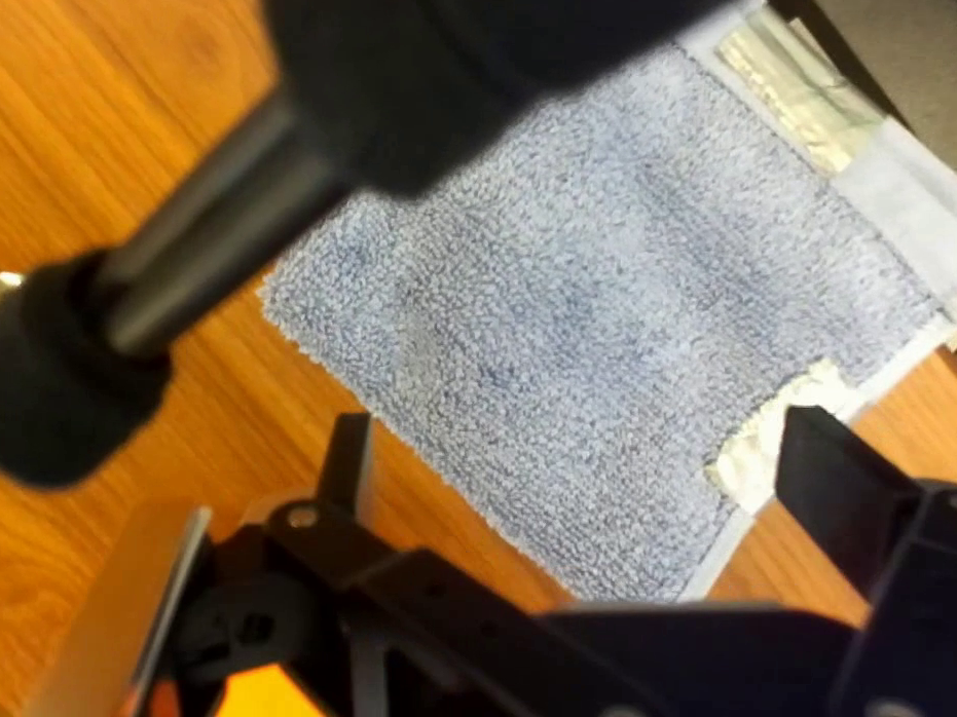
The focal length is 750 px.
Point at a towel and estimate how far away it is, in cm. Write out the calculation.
Location: (575, 312)
Opposite edges: (441, 474), (790, 133)
Span in pixels = √((790 - 441)² + (474 - 133)²) = 488 px
Real span ≈ 15.1 cm
Depth = focal length · real span / span in pixels = 750 · 15.1 / 488 = 23.2 cm
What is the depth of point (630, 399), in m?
0.24
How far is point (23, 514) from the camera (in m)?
0.27
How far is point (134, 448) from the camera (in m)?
0.26
